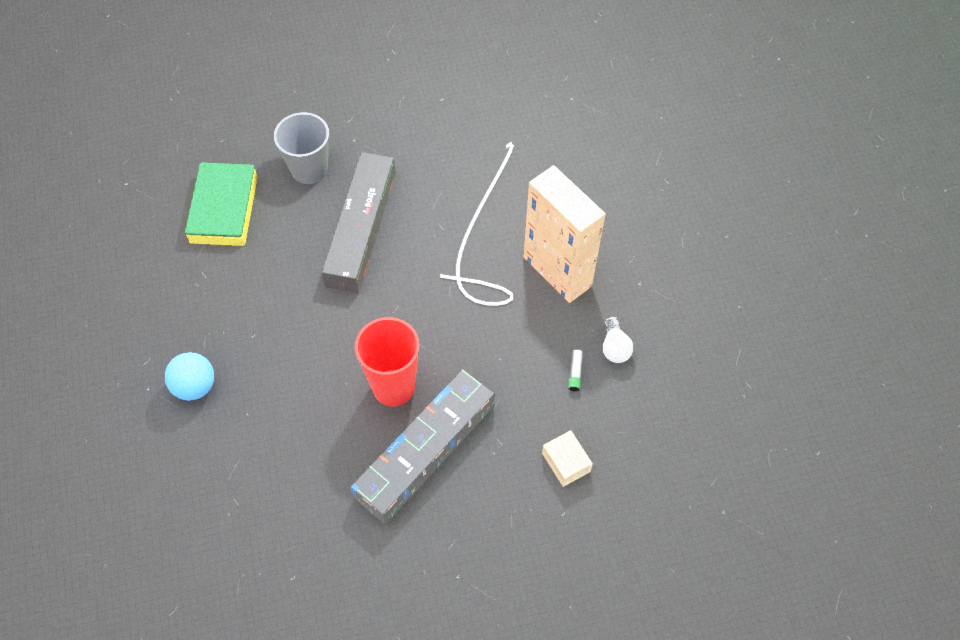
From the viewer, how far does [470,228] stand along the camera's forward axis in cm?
140.1

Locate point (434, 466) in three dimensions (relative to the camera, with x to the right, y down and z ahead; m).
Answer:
(-0.052, 0.169, 1.232)

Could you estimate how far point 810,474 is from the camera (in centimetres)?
124.4

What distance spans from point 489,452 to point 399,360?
154 millimetres

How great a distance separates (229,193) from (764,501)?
0.772 meters

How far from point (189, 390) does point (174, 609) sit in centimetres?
24.7

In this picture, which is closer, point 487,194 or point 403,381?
point 403,381

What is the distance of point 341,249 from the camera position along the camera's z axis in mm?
1345

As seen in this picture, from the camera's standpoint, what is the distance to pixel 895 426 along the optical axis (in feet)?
4.178

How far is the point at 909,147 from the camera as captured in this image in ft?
4.825

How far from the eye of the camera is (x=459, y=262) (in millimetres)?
1376

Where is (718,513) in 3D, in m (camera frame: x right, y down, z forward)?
(0.272, 0.221, 1.222)

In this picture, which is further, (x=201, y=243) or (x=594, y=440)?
(x=201, y=243)

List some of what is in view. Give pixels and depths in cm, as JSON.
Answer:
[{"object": "box", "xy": [359, 223], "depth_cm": 136.3}]

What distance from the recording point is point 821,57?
154.8 centimetres

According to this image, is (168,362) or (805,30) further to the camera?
(805,30)

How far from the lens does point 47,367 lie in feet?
4.287

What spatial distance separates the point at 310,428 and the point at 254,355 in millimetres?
123
